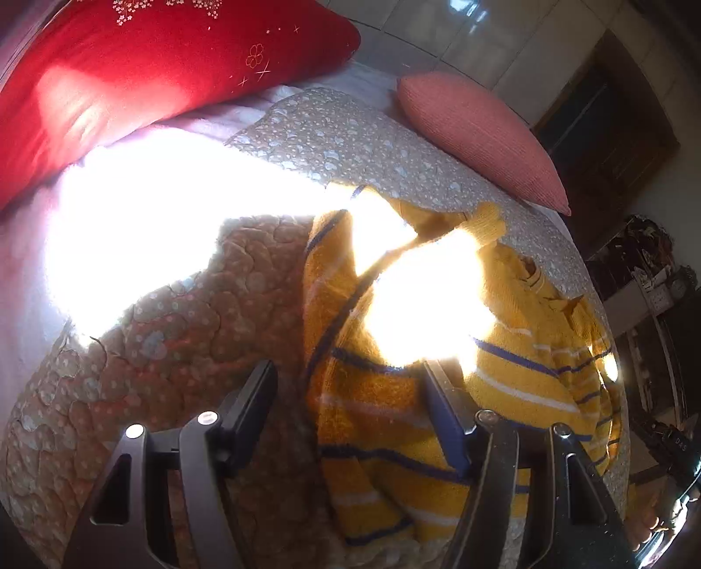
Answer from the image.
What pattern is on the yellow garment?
dark blue and whitish stripes
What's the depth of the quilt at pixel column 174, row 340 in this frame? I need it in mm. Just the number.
110
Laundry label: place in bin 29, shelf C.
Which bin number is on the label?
The label says bin 29.
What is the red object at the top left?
a pillow
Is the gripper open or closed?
open
